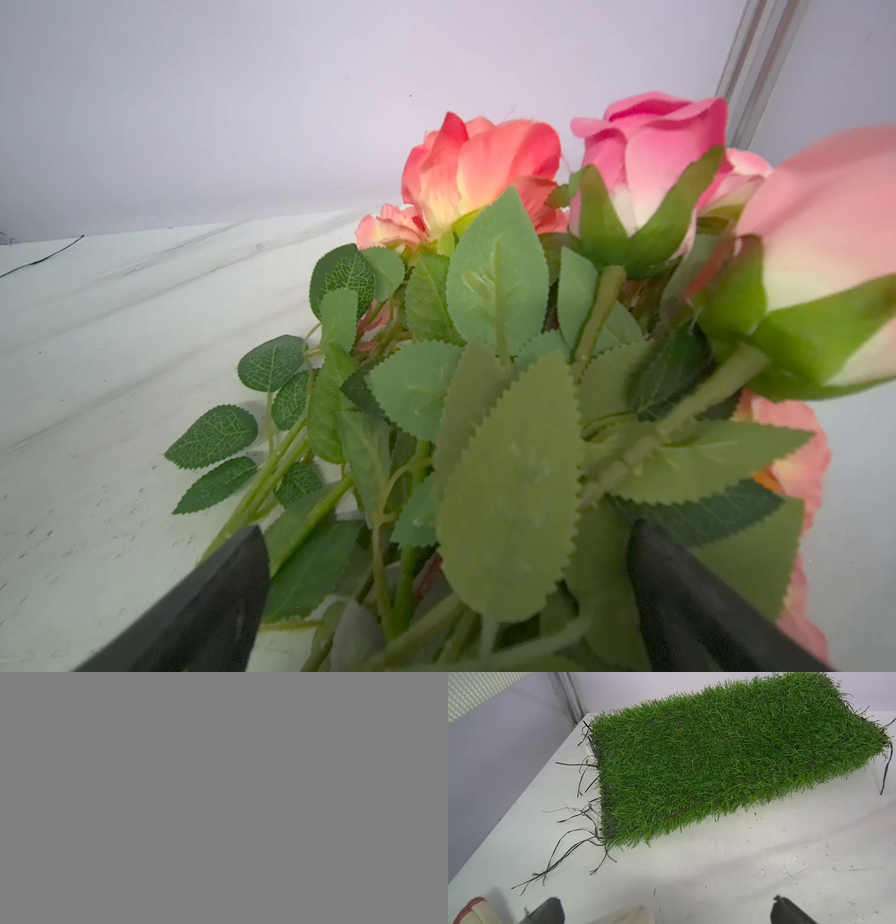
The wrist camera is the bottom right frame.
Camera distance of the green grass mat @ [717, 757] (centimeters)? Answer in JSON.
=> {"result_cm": 24.8}
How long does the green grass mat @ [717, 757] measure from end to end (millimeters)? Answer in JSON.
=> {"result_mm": 334}
